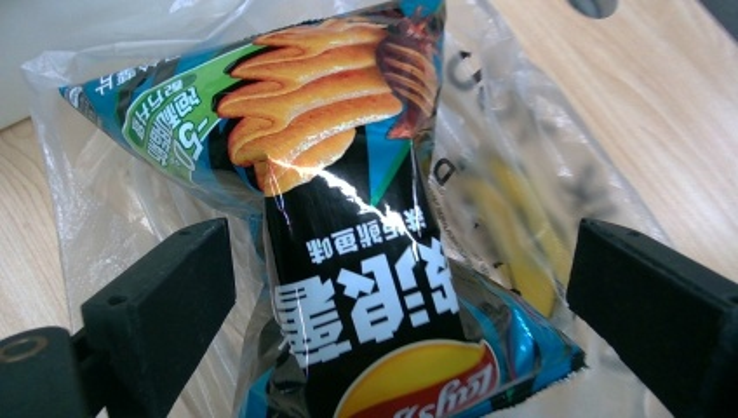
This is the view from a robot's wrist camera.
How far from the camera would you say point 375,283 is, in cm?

10.3 cm.

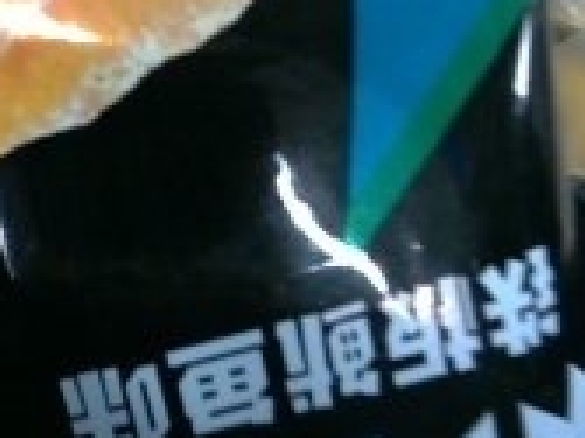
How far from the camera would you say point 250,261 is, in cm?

4.8 cm.

